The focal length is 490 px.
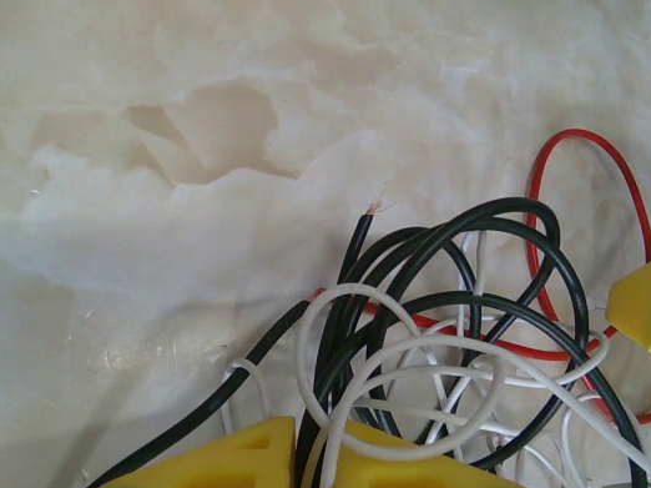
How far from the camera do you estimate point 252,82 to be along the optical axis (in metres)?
0.135

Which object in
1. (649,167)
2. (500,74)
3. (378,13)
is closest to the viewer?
(378,13)

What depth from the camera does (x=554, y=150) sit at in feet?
0.669

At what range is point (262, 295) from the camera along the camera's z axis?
12.4cm

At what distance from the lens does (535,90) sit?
20.5 cm

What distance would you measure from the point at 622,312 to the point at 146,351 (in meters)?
0.158

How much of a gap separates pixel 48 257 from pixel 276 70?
79 millimetres

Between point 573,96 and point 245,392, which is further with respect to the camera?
point 573,96

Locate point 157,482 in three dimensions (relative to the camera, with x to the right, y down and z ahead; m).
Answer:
(-0.023, 0.033, 0.065)

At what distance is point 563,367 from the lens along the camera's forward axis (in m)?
0.181

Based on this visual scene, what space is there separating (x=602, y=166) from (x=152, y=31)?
194 millimetres

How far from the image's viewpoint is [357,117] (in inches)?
5.98

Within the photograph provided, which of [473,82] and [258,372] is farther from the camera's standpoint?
[473,82]

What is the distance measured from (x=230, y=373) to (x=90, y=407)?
0.101 feet

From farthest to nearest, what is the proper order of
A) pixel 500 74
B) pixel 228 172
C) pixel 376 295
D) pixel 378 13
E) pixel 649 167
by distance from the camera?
1. pixel 649 167
2. pixel 500 74
3. pixel 378 13
4. pixel 228 172
5. pixel 376 295

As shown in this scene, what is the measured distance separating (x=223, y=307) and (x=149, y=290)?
0.018 meters

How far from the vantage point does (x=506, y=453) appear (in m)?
0.130

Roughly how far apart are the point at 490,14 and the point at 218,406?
7.08 inches

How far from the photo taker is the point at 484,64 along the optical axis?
190 millimetres

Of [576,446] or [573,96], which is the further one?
[573,96]

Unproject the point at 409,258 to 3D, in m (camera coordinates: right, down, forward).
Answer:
(0.018, 0.003, 0.105)

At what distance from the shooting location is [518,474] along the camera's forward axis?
6.31 inches

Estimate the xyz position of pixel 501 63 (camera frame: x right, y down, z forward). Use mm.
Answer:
(69, -71, 196)
